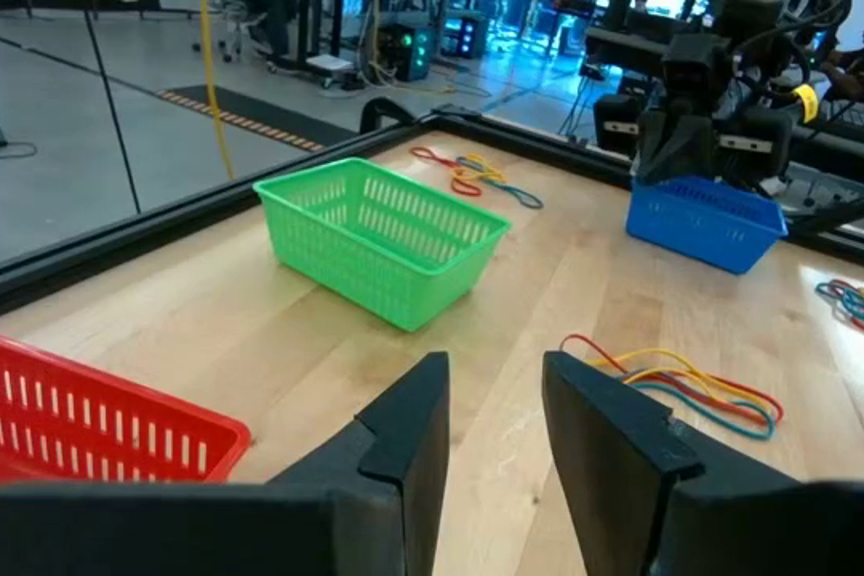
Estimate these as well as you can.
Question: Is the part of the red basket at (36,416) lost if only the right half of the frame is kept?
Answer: Yes

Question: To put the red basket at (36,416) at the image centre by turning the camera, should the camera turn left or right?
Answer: Left

